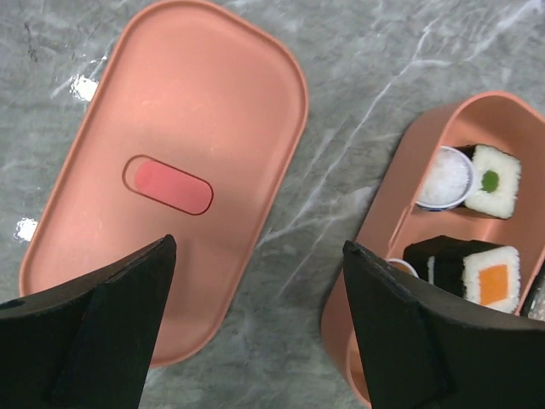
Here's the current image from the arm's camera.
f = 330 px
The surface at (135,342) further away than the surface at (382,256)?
No.
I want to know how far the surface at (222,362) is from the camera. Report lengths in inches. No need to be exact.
8 inches.
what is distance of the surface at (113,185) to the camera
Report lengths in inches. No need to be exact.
7 inches.
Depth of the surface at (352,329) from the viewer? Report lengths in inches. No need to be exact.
7 inches.
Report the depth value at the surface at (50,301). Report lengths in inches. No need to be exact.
3 inches.
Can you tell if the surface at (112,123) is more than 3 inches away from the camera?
Yes.
